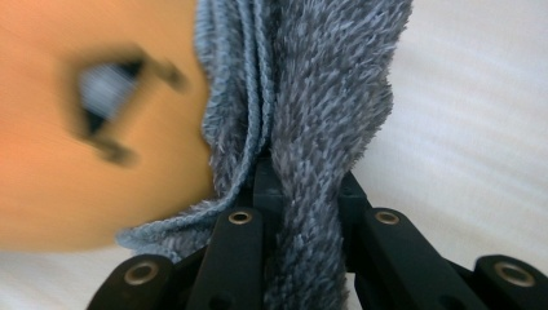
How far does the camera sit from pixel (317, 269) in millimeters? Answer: 75 millimeters
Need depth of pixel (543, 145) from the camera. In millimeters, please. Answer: 144 millimeters
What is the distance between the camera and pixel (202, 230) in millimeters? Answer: 97 millimeters
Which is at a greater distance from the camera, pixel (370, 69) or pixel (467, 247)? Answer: pixel (467, 247)
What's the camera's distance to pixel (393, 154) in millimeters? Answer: 147 millimeters
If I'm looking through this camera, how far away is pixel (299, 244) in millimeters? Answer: 76 millimeters
